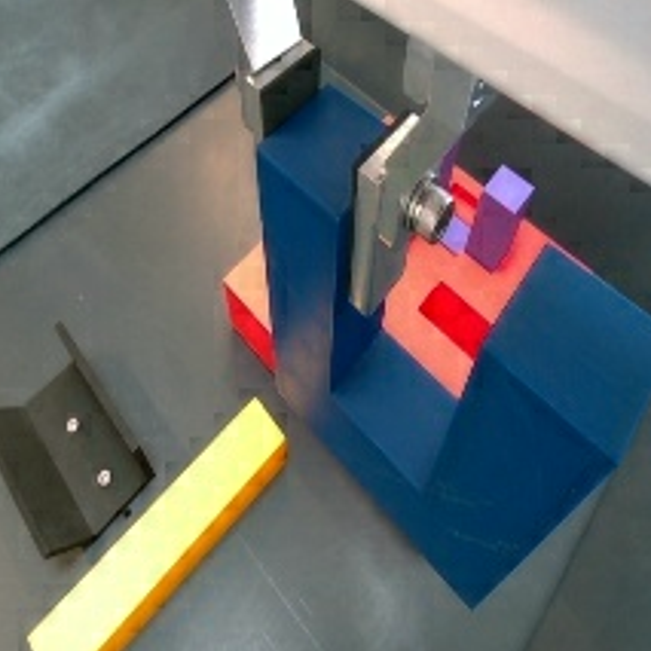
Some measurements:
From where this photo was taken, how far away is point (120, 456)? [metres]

0.393 meters.

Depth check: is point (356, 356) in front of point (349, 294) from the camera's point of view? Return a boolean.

False

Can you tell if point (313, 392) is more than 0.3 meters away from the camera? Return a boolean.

False

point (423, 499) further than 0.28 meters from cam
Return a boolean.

False

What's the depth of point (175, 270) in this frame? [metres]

0.484 meters.

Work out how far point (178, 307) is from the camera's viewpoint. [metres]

0.465 meters.

